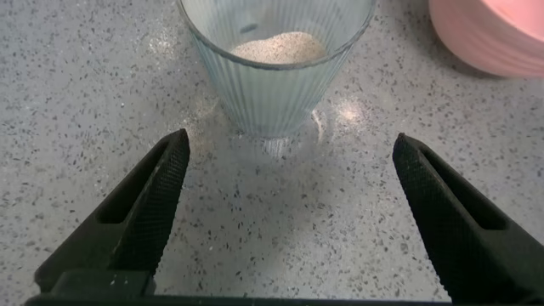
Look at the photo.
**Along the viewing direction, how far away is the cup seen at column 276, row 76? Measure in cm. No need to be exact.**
It's about 11 cm away.

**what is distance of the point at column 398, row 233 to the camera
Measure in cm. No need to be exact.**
Looks like 19 cm.

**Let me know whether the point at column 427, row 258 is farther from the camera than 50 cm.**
no

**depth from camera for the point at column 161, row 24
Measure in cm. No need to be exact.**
The depth is 23 cm.

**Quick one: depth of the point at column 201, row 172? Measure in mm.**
That's 199 mm.

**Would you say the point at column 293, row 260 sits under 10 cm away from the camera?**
no

